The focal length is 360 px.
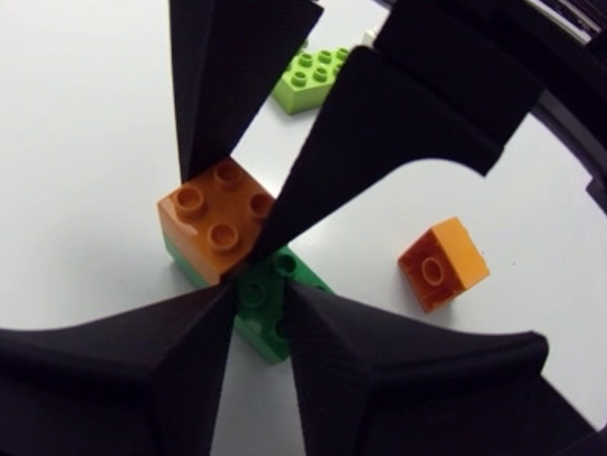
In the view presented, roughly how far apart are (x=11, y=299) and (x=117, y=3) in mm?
263

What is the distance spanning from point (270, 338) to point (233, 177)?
0.066m

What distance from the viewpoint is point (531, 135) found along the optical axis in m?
0.275

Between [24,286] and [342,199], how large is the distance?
0.137 metres

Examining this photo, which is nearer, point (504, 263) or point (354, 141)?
point (354, 141)

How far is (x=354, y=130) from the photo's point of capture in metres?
0.062

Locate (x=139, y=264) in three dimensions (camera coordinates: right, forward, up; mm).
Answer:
(-68, 137, -16)

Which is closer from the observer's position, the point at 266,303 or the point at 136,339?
the point at 136,339

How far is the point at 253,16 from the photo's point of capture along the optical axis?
79mm

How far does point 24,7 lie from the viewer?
0.212 metres

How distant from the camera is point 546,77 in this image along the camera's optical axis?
2.01 inches

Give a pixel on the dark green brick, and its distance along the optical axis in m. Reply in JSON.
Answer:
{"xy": [269, 320], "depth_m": 0.140}

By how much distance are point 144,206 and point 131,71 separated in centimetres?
10.8

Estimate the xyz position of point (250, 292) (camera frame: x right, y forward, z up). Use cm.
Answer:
(-2.1, 14.2, -2.6)

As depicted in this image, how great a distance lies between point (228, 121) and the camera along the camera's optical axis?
4.08 inches

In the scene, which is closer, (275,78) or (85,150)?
(275,78)

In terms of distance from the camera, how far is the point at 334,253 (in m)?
0.164

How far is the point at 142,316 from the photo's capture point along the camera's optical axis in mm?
77
